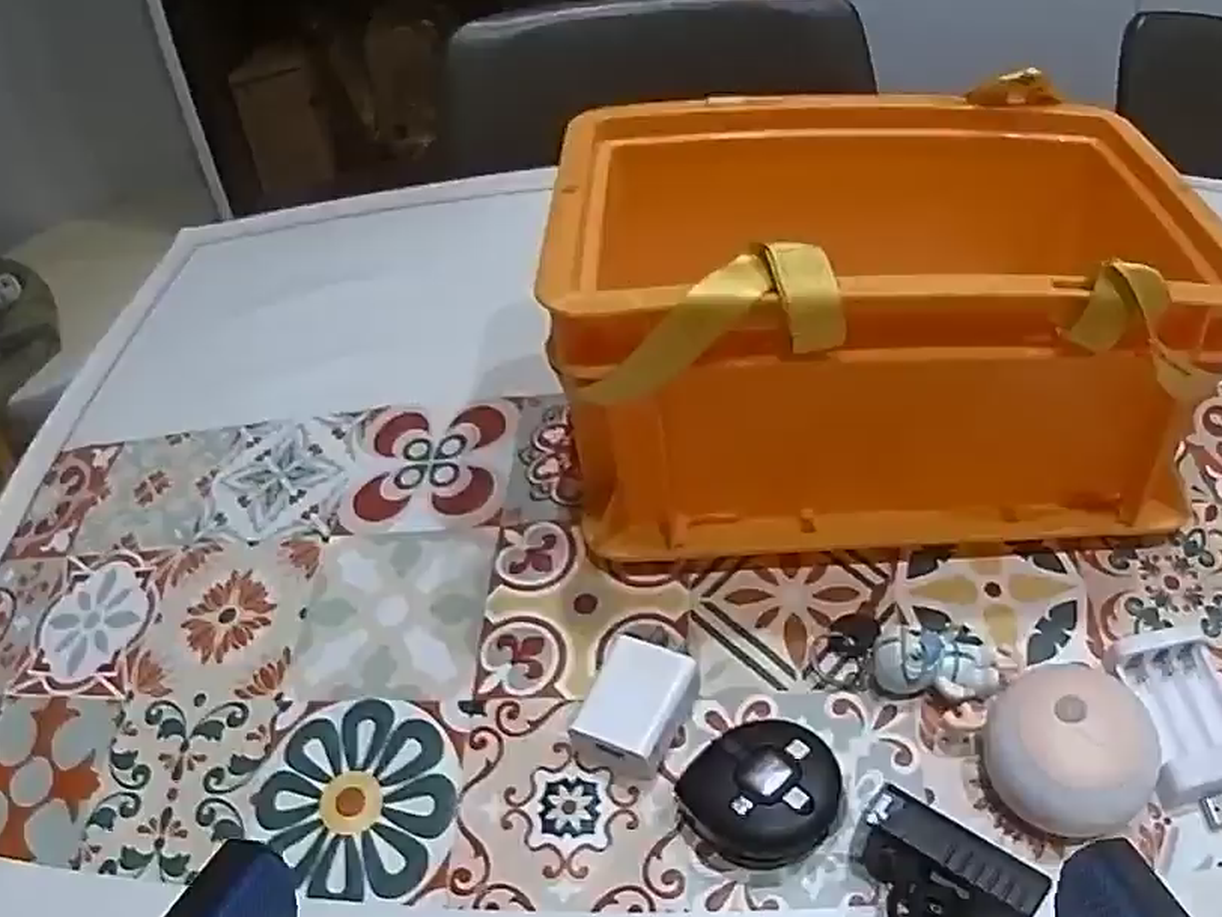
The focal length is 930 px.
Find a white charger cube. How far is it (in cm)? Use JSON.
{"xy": [635, 696], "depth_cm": 35.8}
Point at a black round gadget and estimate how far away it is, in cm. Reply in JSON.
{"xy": [759, 794], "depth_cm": 32.3}
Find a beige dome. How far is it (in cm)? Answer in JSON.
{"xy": [1072, 746], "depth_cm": 31.6}
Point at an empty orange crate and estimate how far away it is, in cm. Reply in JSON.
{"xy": [884, 407], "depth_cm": 35.8}
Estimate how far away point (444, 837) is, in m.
0.349
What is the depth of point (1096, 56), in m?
0.945
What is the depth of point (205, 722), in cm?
38.9
